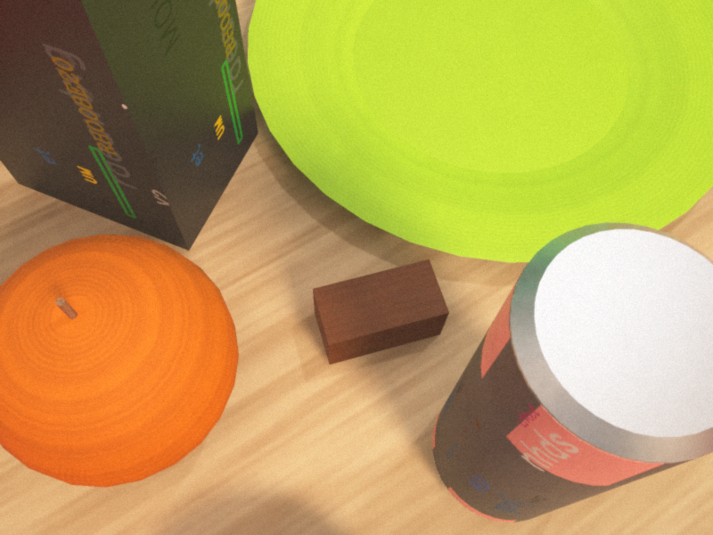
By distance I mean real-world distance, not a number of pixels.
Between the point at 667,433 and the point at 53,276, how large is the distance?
0.558 feet

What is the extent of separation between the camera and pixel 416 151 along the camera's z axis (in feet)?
1.022

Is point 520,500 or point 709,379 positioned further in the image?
point 520,500

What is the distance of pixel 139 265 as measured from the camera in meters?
0.208

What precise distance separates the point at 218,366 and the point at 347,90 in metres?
0.165

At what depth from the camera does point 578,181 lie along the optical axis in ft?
0.990

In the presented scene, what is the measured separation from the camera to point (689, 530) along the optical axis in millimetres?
247

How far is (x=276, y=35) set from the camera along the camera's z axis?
32.8 centimetres

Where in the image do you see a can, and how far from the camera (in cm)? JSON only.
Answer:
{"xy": [584, 375], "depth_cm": 13.2}

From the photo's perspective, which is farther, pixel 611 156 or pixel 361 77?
pixel 361 77

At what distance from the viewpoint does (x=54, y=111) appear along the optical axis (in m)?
0.225

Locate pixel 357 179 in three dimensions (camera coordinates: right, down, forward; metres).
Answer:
(0.001, -0.038, 0.293)

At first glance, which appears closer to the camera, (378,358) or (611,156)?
(378,358)

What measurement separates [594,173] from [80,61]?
21.8cm

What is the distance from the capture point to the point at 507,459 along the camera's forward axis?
0.560 ft

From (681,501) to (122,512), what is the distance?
20.7cm

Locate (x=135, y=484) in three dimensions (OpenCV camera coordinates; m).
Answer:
(-0.082, 0.080, 0.248)

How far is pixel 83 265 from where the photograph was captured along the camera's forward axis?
0.668ft
